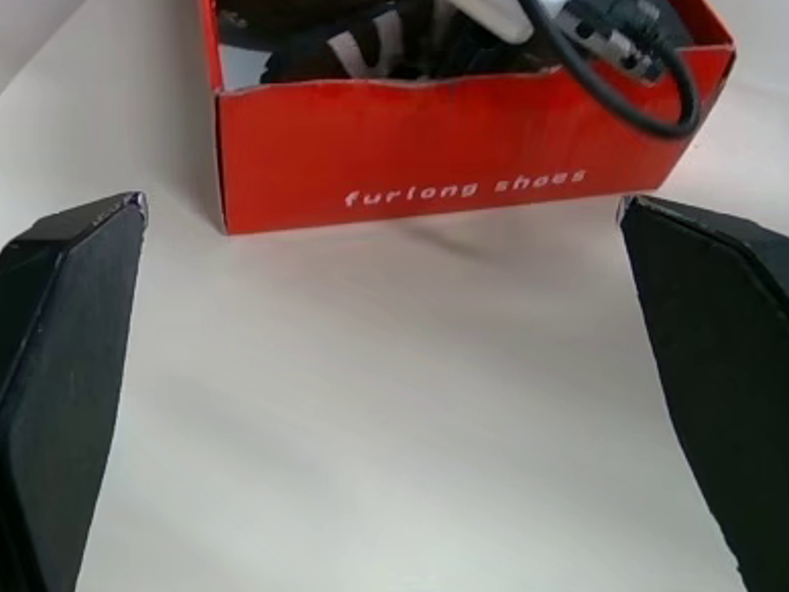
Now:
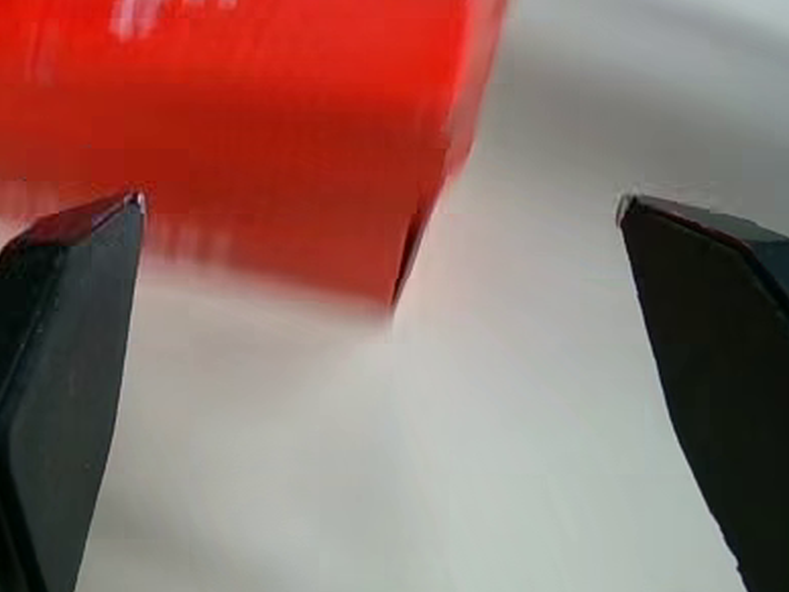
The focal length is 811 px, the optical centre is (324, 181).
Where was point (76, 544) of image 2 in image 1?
on the gripper
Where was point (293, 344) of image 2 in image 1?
[296, 497]
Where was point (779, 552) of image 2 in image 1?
on the gripper
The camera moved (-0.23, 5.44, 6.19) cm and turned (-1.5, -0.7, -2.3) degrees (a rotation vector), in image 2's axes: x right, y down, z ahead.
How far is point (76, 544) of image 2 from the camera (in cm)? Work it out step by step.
In image 1: it moves with the camera, so can't triangulate
Estimated depth ≈ 7.5 cm
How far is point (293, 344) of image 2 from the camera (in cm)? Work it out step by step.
In image 1: (296, 497)
Lens distortion: small
With the camera's turn undone = (296, 497) rotated by (1.5, 0.7, 2.3) degrees = (294, 471)
Disparity in y = 471 − 344 = 127 px
Pixels from centre = 471 − 181 = 290 px
Depth = (focal length × move down − pixels from centre × move ahead) / disparity = (811 × 5.44 − 290 × 6.19) / 127 = (4411.84 − 1795.1) / 127 = 2616.74 / 127 = 20.6 cm
